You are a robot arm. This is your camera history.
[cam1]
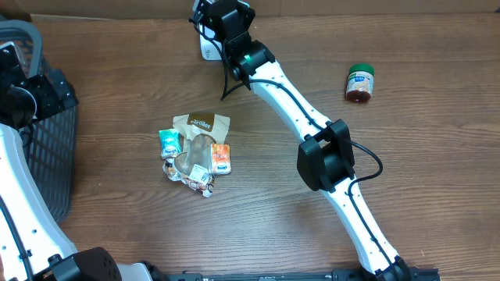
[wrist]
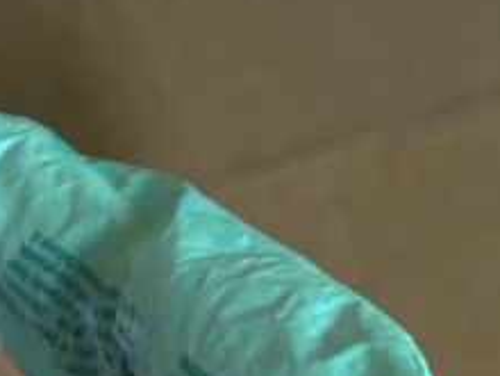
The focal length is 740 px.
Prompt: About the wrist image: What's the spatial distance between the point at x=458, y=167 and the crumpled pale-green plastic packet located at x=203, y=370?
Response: Around 12.5 centimetres, point to point.

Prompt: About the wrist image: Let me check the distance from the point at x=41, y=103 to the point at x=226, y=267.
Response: 16.3 centimetres

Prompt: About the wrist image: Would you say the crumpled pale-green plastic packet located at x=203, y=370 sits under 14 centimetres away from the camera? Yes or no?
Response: Yes.

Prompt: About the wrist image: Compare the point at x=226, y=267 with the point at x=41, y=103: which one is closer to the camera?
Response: The point at x=226, y=267 is nearer.

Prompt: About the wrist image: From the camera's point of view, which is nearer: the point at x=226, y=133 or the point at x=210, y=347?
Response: I'd say the point at x=210, y=347.

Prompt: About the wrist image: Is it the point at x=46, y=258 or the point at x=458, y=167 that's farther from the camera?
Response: That's the point at x=458, y=167.

